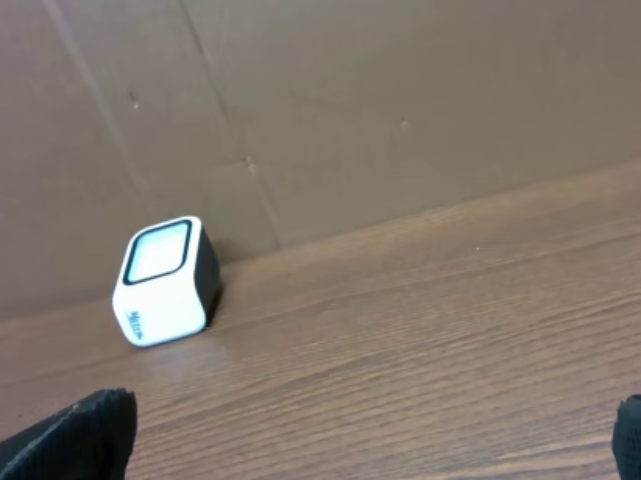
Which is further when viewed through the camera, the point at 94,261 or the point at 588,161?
the point at 94,261

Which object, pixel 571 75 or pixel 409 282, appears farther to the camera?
pixel 571 75

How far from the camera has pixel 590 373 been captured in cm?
31.6

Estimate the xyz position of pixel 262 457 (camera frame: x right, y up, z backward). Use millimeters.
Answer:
(-38, -149, -354)

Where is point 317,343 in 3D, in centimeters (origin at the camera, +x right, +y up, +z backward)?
(-0.1, -9.2, -45.3)

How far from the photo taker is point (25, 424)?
49.8 cm

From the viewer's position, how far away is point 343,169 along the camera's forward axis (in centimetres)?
62.1

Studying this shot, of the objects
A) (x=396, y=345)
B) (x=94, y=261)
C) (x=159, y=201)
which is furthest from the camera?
(x=94, y=261)

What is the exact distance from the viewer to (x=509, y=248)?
0.484 meters

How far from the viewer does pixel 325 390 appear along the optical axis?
15.51 inches

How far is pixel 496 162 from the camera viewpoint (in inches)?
23.48

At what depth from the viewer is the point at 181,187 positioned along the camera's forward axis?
65.6 centimetres

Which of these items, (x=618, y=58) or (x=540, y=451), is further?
(x=618, y=58)

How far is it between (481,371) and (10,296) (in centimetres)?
68.8

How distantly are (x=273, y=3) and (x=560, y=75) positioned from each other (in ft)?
1.079

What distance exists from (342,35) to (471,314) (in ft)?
1.103

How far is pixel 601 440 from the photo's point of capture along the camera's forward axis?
27.1 centimetres

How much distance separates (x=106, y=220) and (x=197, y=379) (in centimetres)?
31.7

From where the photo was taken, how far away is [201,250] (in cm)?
56.8

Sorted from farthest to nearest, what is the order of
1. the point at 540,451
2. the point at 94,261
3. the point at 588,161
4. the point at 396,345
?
the point at 94,261, the point at 588,161, the point at 396,345, the point at 540,451

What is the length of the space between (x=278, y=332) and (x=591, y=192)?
0.368m

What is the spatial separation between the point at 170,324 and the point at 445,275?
0.282 meters

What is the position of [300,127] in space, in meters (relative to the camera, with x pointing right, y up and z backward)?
(-0.022, 0.134, -0.605)
